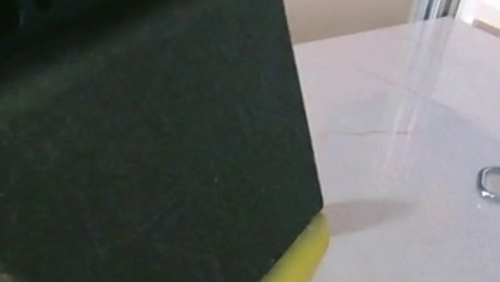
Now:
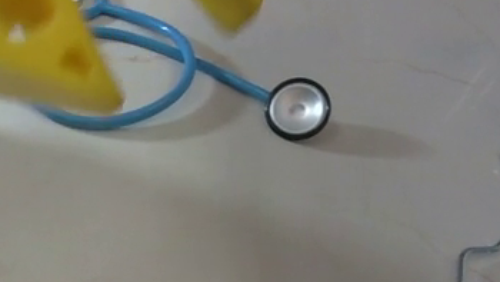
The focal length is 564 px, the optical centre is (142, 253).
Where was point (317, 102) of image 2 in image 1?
hidden
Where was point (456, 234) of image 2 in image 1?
out of view
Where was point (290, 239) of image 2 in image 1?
out of view
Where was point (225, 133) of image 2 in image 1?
hidden
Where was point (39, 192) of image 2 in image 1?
out of view
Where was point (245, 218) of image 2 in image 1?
out of view
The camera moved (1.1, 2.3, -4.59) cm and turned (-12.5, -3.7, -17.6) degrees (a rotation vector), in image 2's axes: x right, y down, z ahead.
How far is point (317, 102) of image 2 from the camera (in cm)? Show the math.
Match in image 1: hidden, so can't triangulate
Depth ≈ 39.5 cm
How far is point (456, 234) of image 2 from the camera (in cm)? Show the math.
Match in image 1: out of view, so can't triangulate
Depth ≈ 36.7 cm
